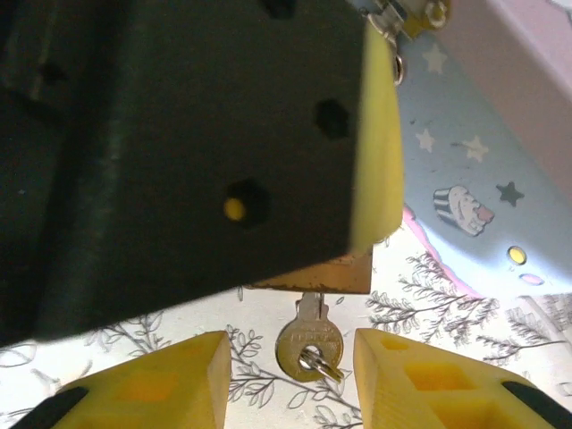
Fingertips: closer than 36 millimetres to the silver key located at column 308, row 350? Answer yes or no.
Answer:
Yes
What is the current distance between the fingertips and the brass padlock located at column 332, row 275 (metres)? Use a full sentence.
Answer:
The distance separating the brass padlock located at column 332, row 275 from the fingertips is 0.031 metres.
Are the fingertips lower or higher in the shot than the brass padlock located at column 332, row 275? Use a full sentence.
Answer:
The fingertips are lower in the shot.
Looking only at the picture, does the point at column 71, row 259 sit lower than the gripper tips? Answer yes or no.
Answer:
No.
